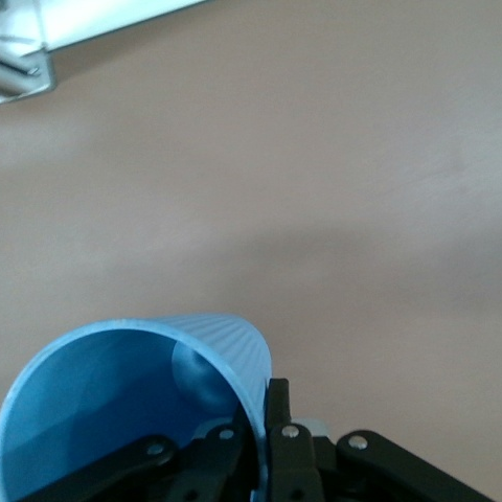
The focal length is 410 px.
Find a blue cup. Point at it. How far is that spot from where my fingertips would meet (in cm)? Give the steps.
Where the fingertips would meet: pixel (266, 400), depth ~ 16.4 cm
Blue cup: pixel (121, 381), depth ~ 17.7 cm
Ahead = object depth - fingertip depth = 17.7 - 16.4 = 1.3 cm
Right of the fingertips ~ -6.5 cm
Down from the fingertips ~ -0.3 cm
Straight-line distance = sqrt(ahead**2 + right**2 + down**2) = sqrt(1.3**2 + (-6.5)**2 + (-0.3)**2) = 6.6 cm
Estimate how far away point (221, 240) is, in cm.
42.5
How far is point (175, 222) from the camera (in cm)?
43.3
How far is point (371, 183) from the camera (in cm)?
38.9
